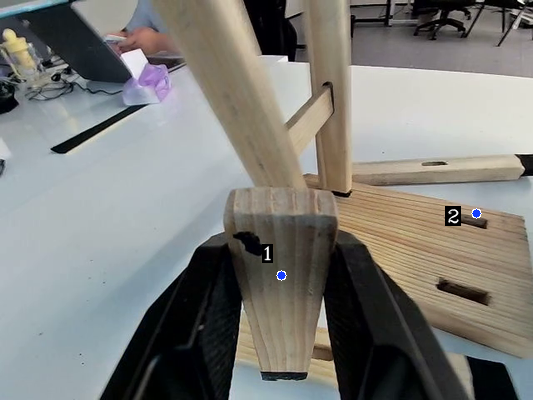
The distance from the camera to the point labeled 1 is 0.079 m.
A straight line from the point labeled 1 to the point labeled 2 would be 0.265 m long.
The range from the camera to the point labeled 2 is 0.254 m.
